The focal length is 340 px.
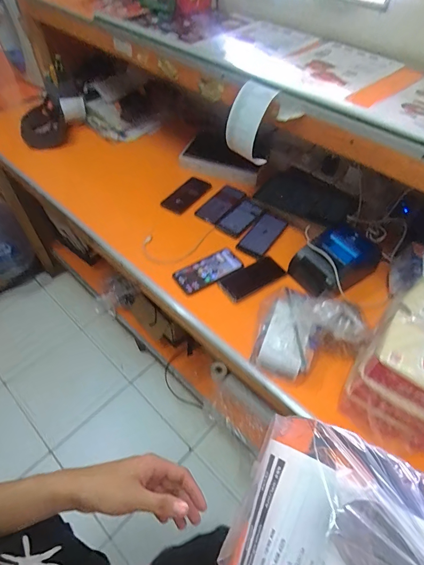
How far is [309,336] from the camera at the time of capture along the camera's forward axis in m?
0.681

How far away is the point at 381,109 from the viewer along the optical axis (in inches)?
25.11

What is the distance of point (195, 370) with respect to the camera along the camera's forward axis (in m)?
1.423

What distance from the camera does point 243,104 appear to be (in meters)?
0.698

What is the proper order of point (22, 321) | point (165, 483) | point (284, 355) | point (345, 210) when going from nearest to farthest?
point (165, 483), point (284, 355), point (345, 210), point (22, 321)

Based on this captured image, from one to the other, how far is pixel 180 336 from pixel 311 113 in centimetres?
100.2

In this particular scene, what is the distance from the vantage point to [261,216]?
3.205 ft

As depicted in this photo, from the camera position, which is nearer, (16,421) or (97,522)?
(97,522)

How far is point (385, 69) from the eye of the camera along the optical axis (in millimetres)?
766

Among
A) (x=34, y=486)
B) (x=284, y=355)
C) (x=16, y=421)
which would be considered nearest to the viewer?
(x=34, y=486)

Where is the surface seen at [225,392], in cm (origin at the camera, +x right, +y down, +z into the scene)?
(5.5, 44.7, 136.5)

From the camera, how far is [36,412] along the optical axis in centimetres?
155.9

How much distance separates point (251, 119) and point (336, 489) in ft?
2.281

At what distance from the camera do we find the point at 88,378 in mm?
1619

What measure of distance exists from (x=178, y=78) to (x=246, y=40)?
207mm

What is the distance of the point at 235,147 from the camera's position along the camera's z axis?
783 millimetres

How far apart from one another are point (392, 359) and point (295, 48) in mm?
784

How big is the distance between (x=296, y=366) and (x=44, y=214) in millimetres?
1347

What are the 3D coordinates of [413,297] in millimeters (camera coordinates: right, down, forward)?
(338, 25, 567)

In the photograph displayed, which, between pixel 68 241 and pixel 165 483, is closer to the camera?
pixel 165 483

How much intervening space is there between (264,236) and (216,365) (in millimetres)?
651

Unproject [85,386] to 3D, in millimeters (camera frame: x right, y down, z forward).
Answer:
(-602, 497, 1605)

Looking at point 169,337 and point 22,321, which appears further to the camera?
point 22,321
